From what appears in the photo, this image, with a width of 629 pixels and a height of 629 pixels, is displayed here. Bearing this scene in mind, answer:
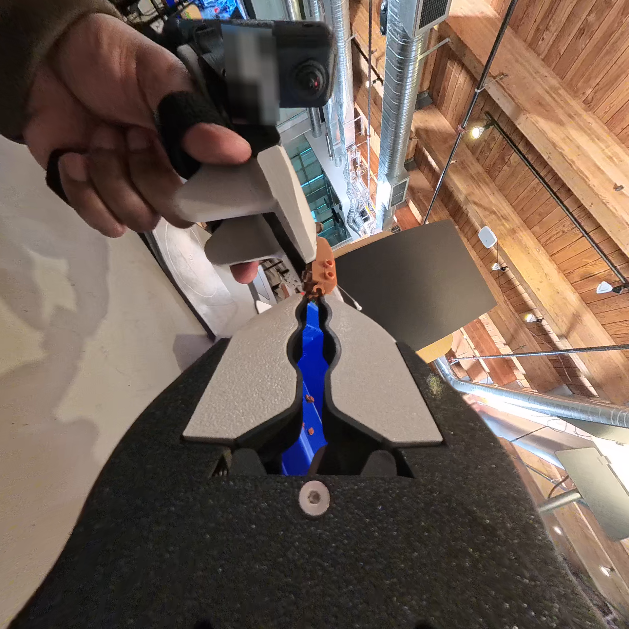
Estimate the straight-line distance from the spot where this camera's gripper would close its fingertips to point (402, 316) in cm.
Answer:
53.7

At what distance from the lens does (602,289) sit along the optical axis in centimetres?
246.2

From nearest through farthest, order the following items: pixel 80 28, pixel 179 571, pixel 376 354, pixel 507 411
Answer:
pixel 179 571, pixel 376 354, pixel 80 28, pixel 507 411

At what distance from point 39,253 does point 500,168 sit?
13.841ft

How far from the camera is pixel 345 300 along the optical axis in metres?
0.63

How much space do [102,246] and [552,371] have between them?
528.3 centimetres

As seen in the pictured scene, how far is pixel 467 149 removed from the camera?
3498mm

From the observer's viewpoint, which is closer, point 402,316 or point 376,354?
point 376,354

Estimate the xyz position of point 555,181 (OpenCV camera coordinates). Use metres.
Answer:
(2.382, -1.320, 2.609)

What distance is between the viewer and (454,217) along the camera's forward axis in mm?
4579

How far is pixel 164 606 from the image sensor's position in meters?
0.04

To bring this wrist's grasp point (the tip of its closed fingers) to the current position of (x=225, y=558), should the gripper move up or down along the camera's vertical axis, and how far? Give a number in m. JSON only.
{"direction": "down", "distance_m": 0.048}

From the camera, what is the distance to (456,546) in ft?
0.15

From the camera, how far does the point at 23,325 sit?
0.14 meters

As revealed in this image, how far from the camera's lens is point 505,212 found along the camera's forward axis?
10.736ft

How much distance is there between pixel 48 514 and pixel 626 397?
168.96 inches

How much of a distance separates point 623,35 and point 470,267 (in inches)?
99.76

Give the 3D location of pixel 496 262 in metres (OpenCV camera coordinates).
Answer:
(2.762, -0.787, 3.998)

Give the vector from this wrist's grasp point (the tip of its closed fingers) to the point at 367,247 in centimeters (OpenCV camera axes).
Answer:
(13.4, -16.0, 52.1)

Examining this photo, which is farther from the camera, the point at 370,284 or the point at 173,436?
the point at 370,284

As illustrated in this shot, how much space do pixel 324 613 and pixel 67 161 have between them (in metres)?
0.20

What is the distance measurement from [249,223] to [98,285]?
0.410ft

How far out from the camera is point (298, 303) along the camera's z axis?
11.7 centimetres

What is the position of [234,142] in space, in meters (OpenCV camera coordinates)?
(-0.035, -0.077, 0.117)

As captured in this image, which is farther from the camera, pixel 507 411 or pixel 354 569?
pixel 507 411

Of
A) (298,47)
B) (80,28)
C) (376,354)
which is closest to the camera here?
(376,354)

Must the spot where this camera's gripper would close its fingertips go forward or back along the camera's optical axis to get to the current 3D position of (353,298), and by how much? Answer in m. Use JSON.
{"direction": "forward", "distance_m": 0.488}
